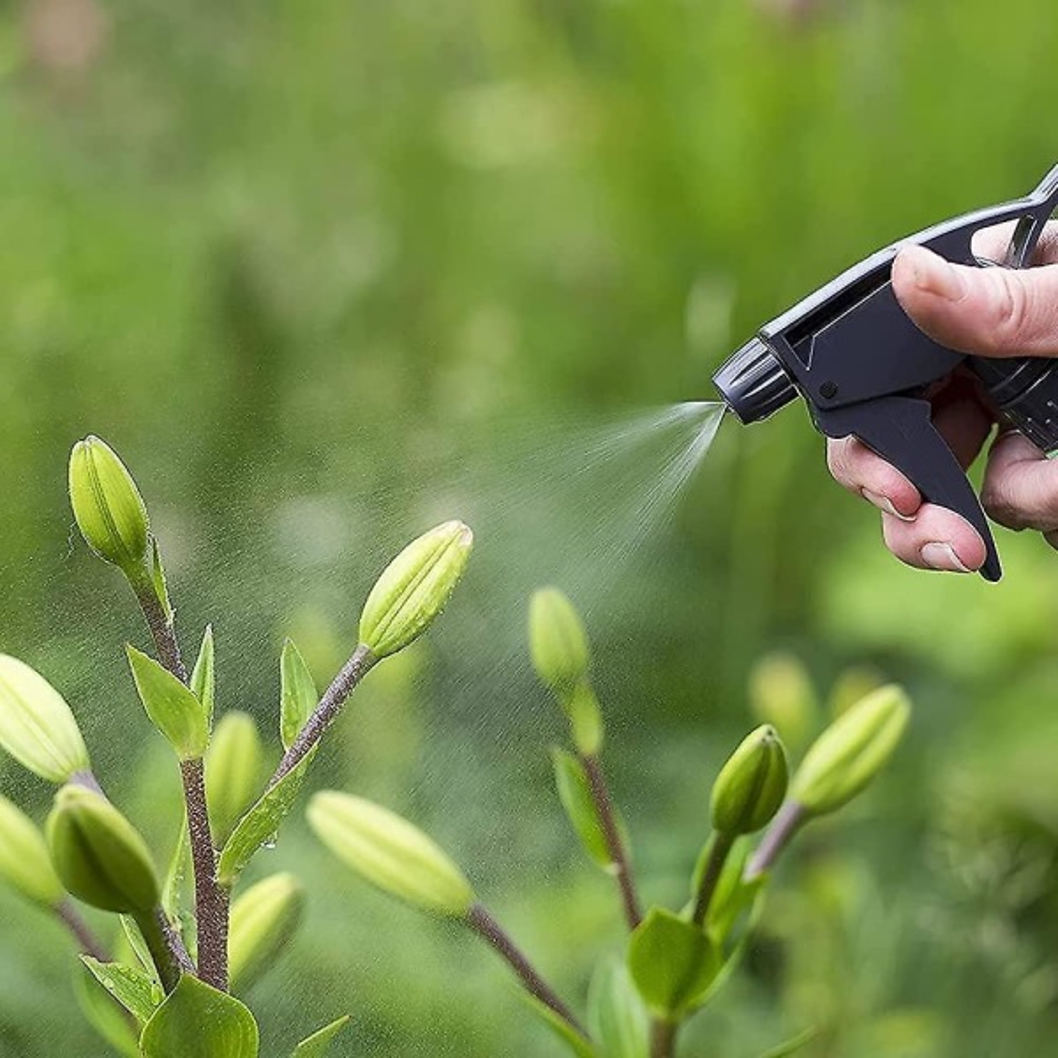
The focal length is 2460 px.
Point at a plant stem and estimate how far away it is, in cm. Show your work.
Pixel: (196, 806)
Endpoints: (147, 577), (224, 990)
Span in pixels = √((224 - 147)² + (990 - 577)²) = 420 px
Real span ≈ 8.9 cm
Distance from the camera = focal length · real span / span in pixels = 2460 · 8.9 / 420 = 52.1 cm
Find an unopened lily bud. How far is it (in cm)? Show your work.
Pixel: (390, 854)
Endpoints: (312, 801), (469, 907)
Span in pixels = √((469 - 312)² + (907 - 801)²) = 189 px
Real span ≈ 4.4 cm
Distance from the camera = focal length · real span / span in pixels = 2460 · 4.4 / 189 = 57.3 cm
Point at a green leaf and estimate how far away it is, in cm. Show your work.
Pixel: (261, 822)
Endpoints: (219, 880), (314, 748)
Span in pixels = √((314 - 219)² + (880 - 748)²) = 163 px
Real span ≈ 3.4 cm
Distance from the camera = focal length · real span / span in pixels = 2460 · 3.4 / 163 = 51.3 cm
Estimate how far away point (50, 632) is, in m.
0.60
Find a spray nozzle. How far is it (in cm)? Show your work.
Pixel: (755, 383)
Endpoints: (741, 348), (766, 417)
Span in pixels = √((766 - 741)² + (417 - 348)²) = 73 px
Real span ≈ 1.9 cm
Distance from the camera = focal length · real span / span in pixels = 2460 · 1.9 / 73 = 64.0 cm
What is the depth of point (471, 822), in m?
0.73
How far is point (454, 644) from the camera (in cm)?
80.2
